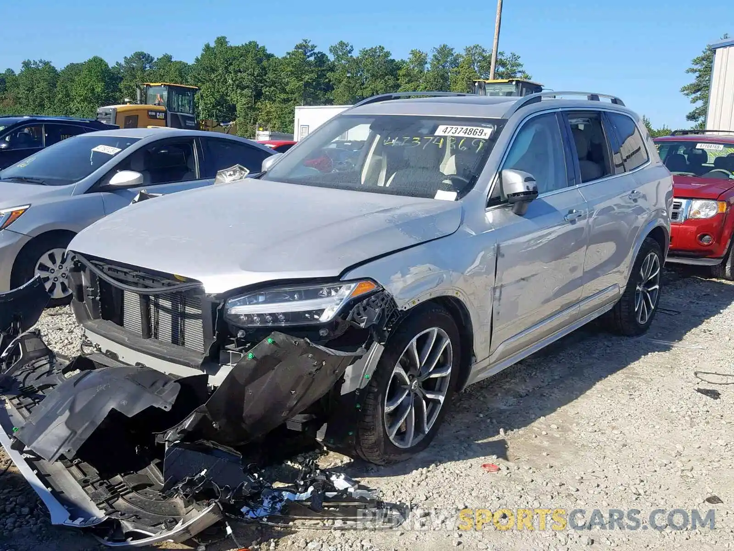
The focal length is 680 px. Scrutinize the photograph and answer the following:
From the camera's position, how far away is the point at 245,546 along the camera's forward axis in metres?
2.90

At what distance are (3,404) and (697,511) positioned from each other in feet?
11.4

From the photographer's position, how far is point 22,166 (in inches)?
275

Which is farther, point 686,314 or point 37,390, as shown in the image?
point 686,314

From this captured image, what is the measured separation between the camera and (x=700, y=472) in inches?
148

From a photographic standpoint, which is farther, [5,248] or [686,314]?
[686,314]

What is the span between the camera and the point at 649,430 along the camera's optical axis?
4254mm

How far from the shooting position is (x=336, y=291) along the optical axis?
3002mm

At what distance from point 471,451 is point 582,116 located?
2745mm

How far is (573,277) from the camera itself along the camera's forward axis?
15.3 feet

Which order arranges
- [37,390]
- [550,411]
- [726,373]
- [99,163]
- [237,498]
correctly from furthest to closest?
[99,163] > [726,373] > [550,411] > [37,390] > [237,498]

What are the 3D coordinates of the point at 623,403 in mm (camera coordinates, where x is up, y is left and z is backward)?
(-877, -1763, -4656)

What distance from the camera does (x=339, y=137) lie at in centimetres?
482

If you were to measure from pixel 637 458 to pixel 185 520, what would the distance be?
102 inches

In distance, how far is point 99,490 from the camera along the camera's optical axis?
2.79m

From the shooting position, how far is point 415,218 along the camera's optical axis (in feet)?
11.7

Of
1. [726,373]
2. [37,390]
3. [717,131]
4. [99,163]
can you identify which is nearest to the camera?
[37,390]

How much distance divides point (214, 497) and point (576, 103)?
12.7 ft

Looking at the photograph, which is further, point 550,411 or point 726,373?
point 726,373

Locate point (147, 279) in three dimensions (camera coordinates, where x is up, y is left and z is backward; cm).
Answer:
(-2, 103, -318)

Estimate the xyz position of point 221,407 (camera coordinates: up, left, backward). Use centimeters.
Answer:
(-55, 60, -281)

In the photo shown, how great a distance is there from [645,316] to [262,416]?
173 inches

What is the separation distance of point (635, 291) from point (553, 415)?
1.96 m
